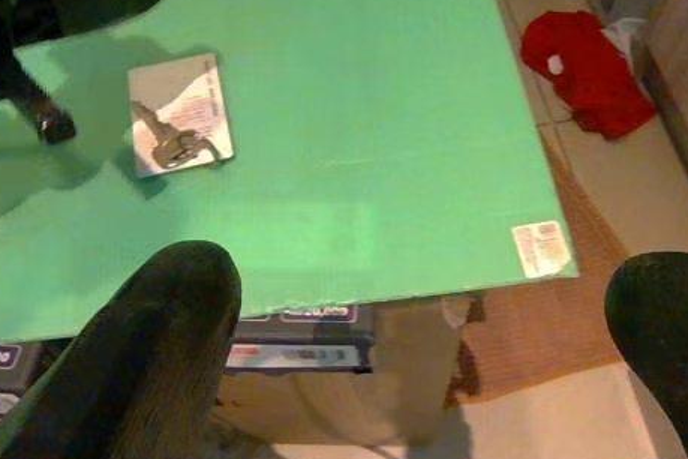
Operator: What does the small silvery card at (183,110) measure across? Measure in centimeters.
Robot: 5.1 cm
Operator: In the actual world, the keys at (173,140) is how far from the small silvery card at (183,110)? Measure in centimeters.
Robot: 2.1 cm
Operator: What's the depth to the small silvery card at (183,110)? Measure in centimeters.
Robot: 33.3 cm
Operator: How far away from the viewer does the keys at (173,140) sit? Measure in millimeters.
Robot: 323 mm
